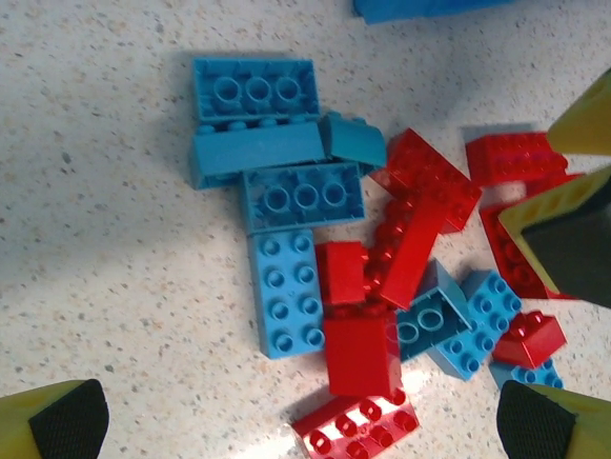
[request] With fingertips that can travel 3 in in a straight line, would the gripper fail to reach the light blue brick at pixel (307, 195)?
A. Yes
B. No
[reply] A
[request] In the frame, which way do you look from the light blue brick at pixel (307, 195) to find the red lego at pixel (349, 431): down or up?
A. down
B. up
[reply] A
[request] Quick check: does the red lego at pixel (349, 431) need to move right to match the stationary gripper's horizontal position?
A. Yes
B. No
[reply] B
